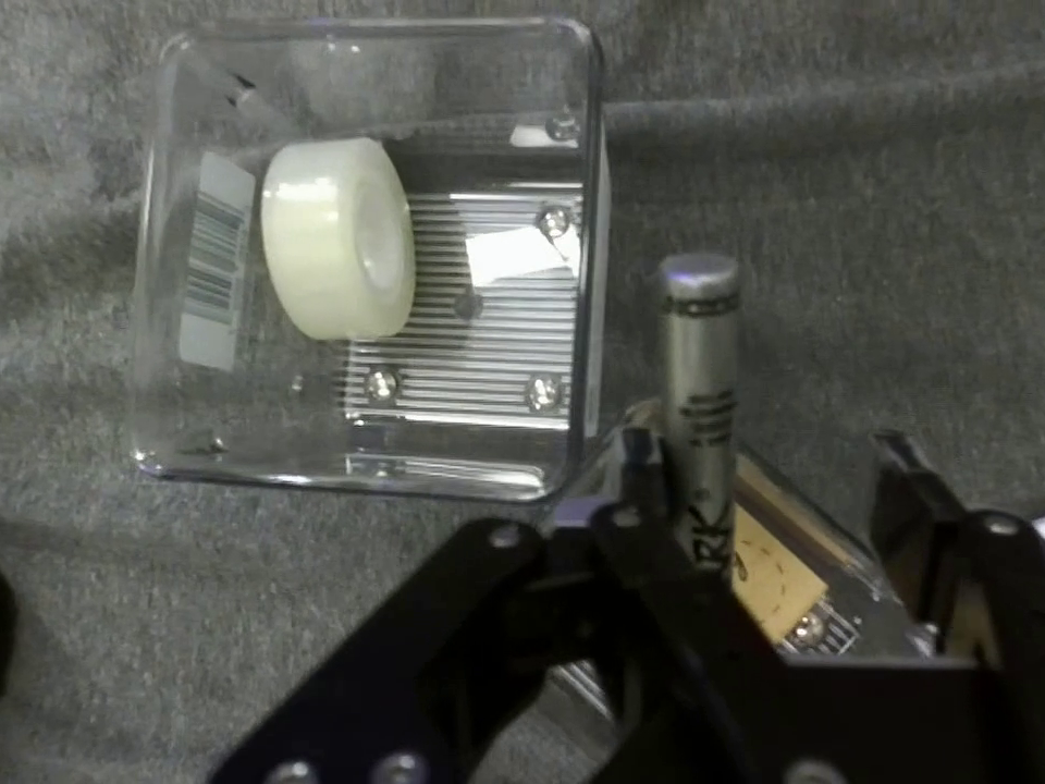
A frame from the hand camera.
Would it be wrong to say the tape roll is in the left half of the picture? Format: JSON
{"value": "no"}

If the two vertical halves of the frame changed places, would the tape roll be found to the right of the centre line? Format: JSON
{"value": "yes"}

